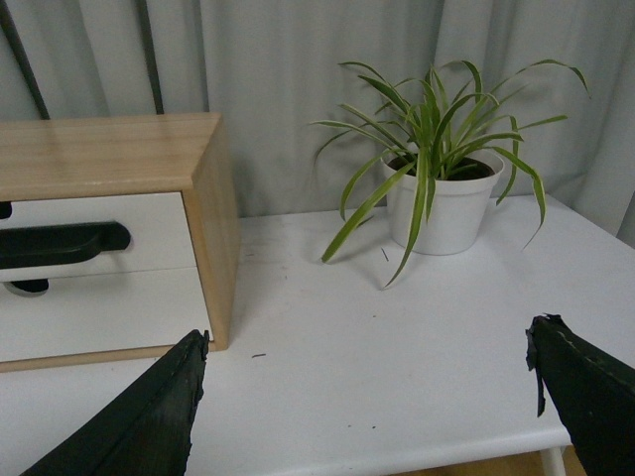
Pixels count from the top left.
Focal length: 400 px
How far is the fingertip position from the drawer at <97, 312>? [centimeters] Number only.
38.3

